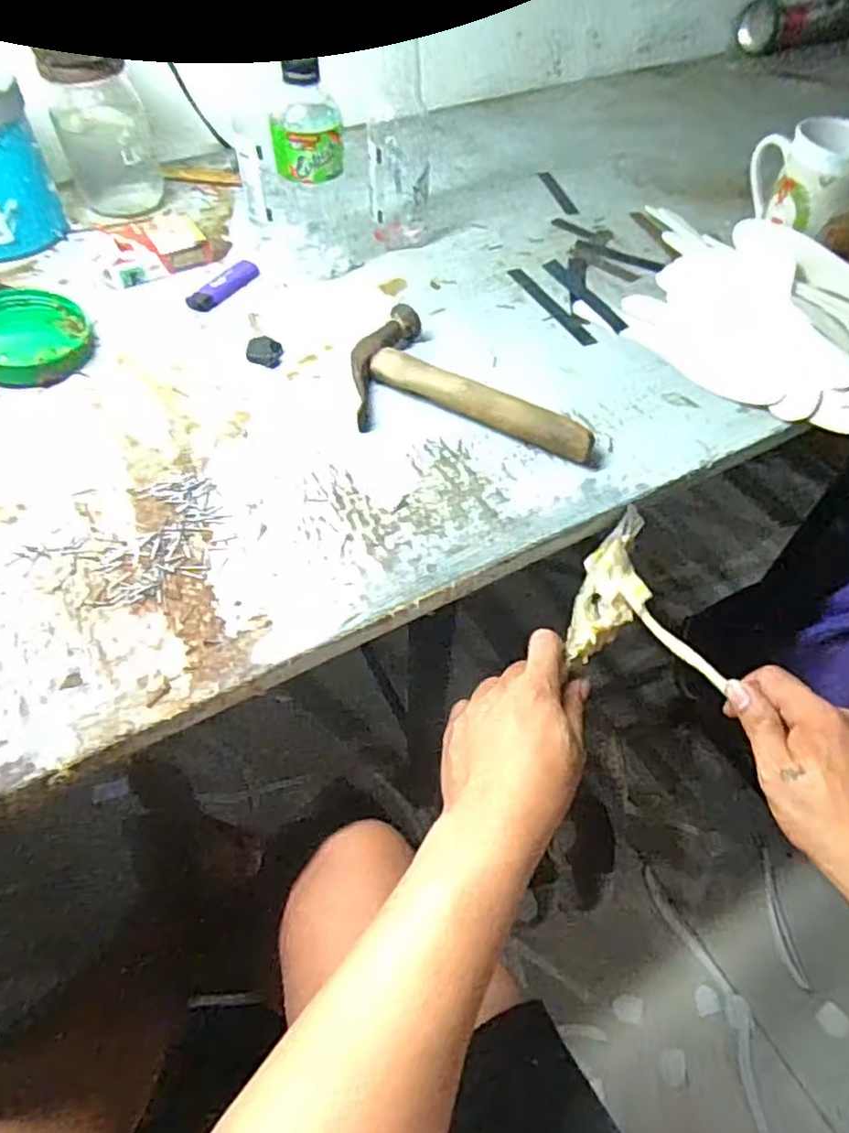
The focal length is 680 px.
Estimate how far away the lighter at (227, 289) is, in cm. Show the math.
Edges: (191, 309), (255, 263)
Actual span: about 7.1 cm
Apparent span = sqrt((255 - 191)^2 + (309 - 263)^2) = 79 px
Depth = focal length * actual span / apparent span = 680 * 7.1 / 79 = 61.1 cm
